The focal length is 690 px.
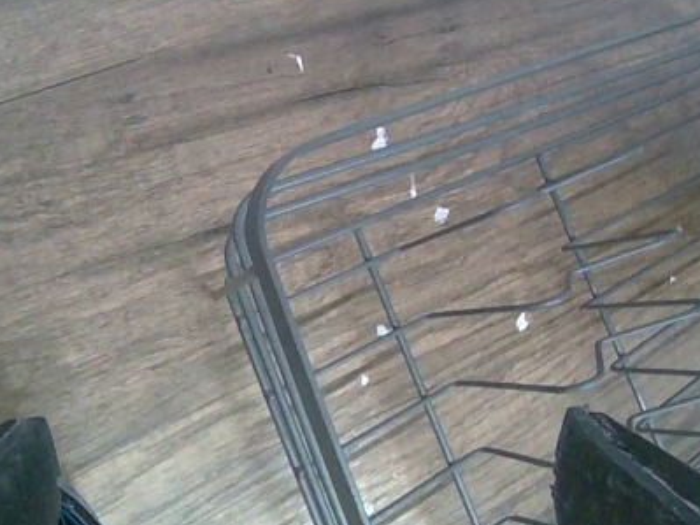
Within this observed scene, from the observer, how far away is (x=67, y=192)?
0.837 ft

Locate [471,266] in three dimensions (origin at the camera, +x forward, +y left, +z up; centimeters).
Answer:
(33.4, -5.7, -0.1)

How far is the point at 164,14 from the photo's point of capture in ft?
0.917

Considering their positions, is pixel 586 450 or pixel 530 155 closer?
pixel 586 450

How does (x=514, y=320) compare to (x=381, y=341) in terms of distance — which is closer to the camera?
(x=381, y=341)

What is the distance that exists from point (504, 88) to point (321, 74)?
10.4 cm

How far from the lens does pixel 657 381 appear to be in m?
0.377

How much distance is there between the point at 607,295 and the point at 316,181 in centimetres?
17.0

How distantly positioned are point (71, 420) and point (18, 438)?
0.180 meters

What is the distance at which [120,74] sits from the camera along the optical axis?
0.269 metres

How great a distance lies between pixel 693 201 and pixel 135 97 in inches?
12.54

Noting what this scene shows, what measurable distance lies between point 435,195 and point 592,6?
16.6 centimetres

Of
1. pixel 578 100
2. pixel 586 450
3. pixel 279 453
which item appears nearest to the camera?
pixel 586 450

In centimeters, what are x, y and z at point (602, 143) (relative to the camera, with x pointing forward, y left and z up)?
(38.2, -13.8, 6.6)

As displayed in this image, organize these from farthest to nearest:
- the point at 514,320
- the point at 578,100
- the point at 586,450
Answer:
the point at 578,100 > the point at 514,320 > the point at 586,450

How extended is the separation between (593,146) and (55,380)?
0.294m

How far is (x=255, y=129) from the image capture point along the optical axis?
292mm

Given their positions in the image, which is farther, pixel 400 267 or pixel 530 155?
pixel 530 155

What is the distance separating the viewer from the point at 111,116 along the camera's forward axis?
0.871ft

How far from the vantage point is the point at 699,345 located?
0.395 m

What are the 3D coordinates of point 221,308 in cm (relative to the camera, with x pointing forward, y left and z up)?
(27.8, 5.2, -1.8)

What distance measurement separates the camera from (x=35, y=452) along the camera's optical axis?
8.7cm

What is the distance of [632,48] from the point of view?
403 millimetres
